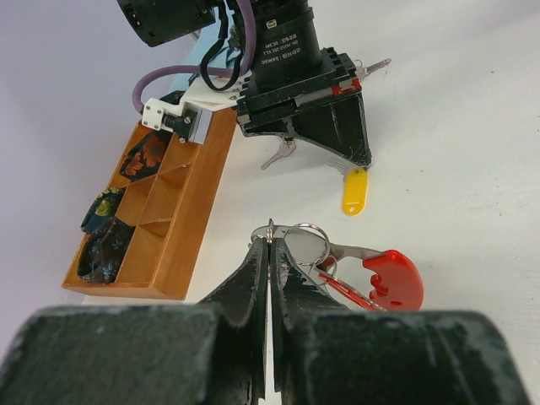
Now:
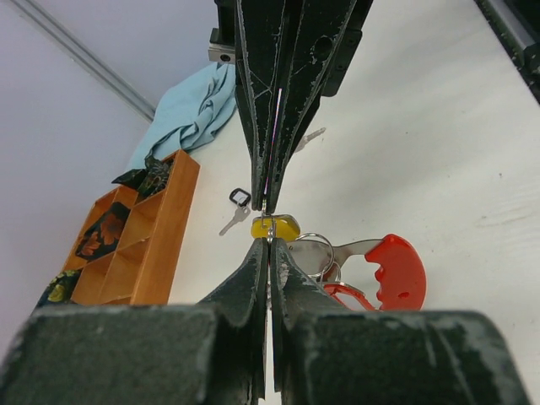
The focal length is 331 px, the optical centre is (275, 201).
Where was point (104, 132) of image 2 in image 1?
[148, 47]
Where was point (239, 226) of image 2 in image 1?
[282, 162]
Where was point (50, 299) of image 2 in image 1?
[97, 213]
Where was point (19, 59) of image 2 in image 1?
out of view
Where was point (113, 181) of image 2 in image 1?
hidden
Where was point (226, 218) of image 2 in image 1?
[270, 151]
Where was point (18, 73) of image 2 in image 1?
out of view
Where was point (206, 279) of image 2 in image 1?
[244, 213]
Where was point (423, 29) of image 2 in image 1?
out of view
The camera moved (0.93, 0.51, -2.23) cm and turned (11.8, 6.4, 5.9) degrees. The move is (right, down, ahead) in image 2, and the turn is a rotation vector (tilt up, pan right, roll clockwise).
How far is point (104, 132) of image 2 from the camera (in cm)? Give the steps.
Match in image 1: (148, 47)
Lens distortion: small
Without the rotation = (148, 47) rotated by (-11.8, -6.4, -5.9) degrees = (102, 133)
Parallax in x = 102 - 104 = -2 px, too small to triangulate
Estimated depth ≈ 74.8 cm
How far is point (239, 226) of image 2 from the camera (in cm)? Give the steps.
Match in image 1: (282, 162)
Lens distortion: small
Without the rotation = (282, 162) rotated by (-11.8, -6.4, -5.9) degrees = (244, 232)
Parallax in y = 232 - 226 = 6 px, too small to triangulate
Estimated depth ≈ 42.2 cm
